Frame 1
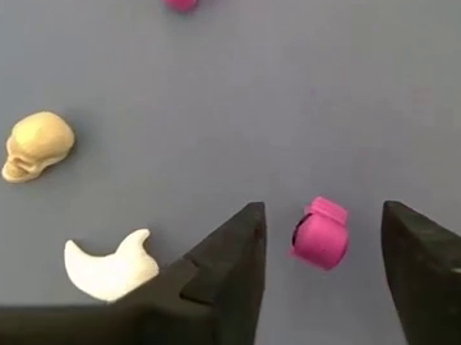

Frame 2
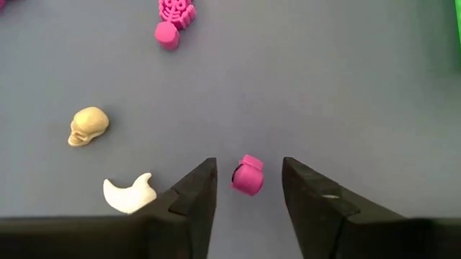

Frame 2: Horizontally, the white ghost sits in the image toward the left.
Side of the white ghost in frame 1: left.
